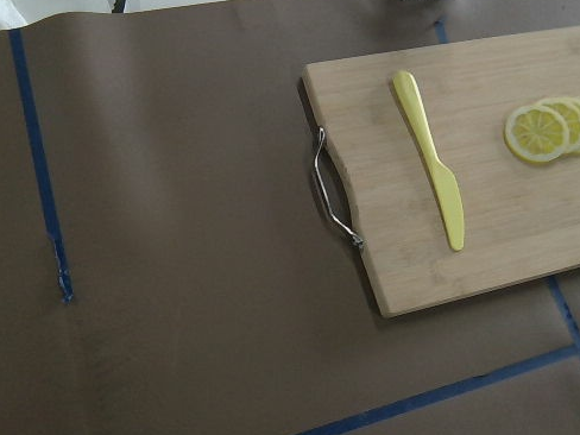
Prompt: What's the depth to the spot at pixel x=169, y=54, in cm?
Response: Around 50.7 centimeters.

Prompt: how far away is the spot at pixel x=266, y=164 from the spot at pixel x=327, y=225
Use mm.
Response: roughly 75 millimeters

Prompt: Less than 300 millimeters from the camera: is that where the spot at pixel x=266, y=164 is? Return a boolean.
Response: False

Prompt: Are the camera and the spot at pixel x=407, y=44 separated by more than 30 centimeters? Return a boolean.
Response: True

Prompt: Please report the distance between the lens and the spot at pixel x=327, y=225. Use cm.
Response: Estimated at 47.6 centimeters.

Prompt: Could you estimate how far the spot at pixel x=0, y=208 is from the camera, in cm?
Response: About 43.4 centimeters from the camera.

